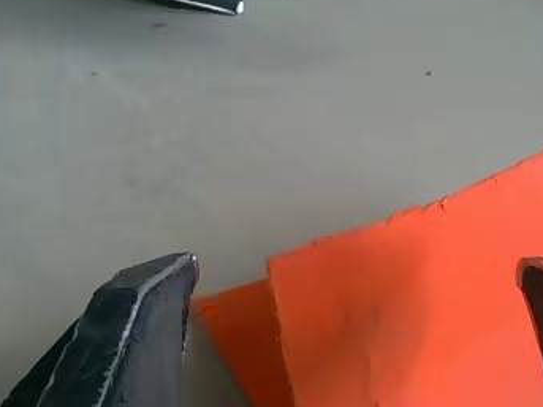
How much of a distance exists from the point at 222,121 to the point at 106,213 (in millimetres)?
43

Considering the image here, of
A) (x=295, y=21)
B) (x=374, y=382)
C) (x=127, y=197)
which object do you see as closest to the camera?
(x=374, y=382)

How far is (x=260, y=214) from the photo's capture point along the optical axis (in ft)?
0.481

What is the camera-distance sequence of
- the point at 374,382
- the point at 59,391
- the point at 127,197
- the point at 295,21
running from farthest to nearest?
the point at 295,21
the point at 127,197
the point at 374,382
the point at 59,391

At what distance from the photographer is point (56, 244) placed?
129mm

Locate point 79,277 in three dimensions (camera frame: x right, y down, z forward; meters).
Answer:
(-0.038, 0.015, 0.126)

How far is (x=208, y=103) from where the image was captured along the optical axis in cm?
16.6

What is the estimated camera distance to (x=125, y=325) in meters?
0.075

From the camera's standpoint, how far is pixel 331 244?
12.0cm

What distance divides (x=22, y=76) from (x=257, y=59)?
0.064 meters

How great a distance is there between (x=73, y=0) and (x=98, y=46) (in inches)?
0.80

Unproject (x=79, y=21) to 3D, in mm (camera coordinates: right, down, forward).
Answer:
(-52, -50, 174)

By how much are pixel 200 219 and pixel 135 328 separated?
6.7 centimetres

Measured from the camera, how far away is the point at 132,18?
0.592 ft

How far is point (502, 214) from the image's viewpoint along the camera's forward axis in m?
0.135

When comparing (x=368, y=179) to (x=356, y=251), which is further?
(x=368, y=179)

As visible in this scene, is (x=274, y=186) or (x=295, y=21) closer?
(x=274, y=186)

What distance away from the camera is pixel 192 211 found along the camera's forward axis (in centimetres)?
14.3

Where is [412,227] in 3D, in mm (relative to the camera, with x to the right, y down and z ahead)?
(29, 5, 126)

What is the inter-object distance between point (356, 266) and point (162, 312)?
1.66 inches

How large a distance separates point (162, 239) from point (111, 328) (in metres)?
0.062

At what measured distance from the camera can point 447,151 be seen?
0.587 feet
